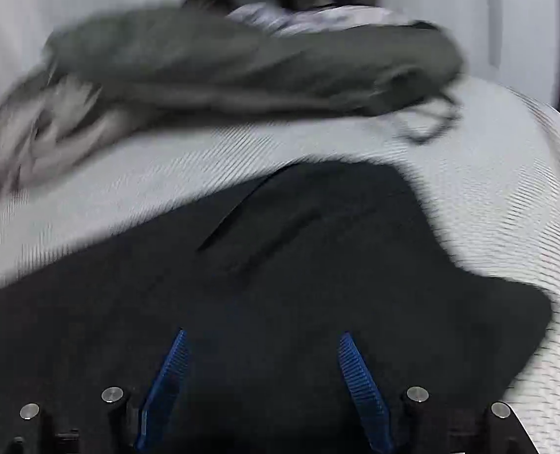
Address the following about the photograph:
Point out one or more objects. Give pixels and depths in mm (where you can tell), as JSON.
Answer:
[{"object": "slit pocket", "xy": [234, 214]}, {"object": "darker olive garment", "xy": [250, 64], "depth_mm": 431}]

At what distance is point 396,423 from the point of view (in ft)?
0.220

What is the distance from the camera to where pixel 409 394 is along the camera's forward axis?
7.5 cm

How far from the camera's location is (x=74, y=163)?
1.826ft

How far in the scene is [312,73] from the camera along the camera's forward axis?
1.399 feet
